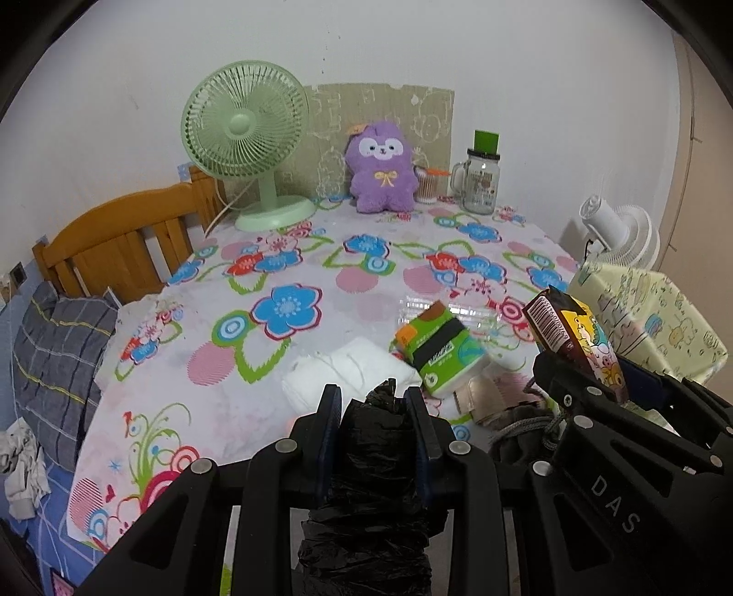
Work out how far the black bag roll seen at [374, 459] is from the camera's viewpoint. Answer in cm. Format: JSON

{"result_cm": 9.3}

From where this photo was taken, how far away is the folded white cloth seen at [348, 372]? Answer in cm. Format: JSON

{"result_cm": 20.5}

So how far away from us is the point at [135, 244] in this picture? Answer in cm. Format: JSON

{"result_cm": 58.4}

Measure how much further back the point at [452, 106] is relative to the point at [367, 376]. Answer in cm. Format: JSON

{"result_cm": 29.7}

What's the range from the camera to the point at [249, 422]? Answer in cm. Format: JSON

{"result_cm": 20.2}

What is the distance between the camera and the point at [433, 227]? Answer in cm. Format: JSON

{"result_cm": 48.0}

